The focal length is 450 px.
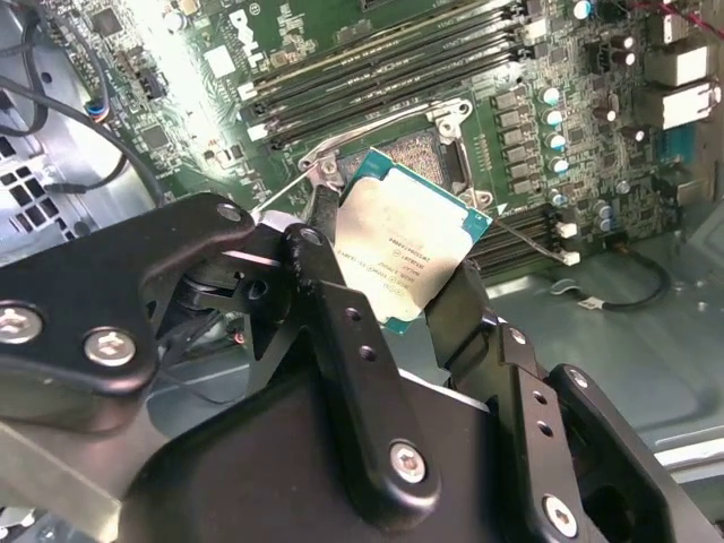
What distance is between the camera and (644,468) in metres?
0.090

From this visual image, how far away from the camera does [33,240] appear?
0.258 m

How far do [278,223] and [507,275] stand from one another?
0.713 feet

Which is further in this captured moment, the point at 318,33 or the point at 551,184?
the point at 551,184

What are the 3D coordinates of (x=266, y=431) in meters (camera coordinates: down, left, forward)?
(0.023, 0.013, 0.064)

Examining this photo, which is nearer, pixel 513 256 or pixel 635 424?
pixel 635 424

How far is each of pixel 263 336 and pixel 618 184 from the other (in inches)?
10.06

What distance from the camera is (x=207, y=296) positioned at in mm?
100

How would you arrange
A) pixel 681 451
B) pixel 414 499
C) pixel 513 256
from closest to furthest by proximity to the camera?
pixel 414 499
pixel 681 451
pixel 513 256

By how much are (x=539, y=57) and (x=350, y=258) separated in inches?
6.19

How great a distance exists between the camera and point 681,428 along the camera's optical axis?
17.6 centimetres

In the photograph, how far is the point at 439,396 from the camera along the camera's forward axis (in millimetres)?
89

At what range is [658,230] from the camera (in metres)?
0.289

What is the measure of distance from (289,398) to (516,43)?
0.229m

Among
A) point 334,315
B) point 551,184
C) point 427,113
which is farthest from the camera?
point 551,184

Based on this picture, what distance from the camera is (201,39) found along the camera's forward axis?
23.1 centimetres

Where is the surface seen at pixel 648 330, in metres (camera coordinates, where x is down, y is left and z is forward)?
(0.033, -0.152, 0.234)

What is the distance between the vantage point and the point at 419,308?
0.153 meters

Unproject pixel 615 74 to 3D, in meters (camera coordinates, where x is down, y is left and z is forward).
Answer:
(-0.107, -0.140, 0.243)

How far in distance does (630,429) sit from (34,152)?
0.331m

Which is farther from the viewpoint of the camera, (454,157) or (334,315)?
(454,157)

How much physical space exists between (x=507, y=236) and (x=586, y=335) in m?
0.077

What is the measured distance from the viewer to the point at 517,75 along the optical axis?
0.242 m
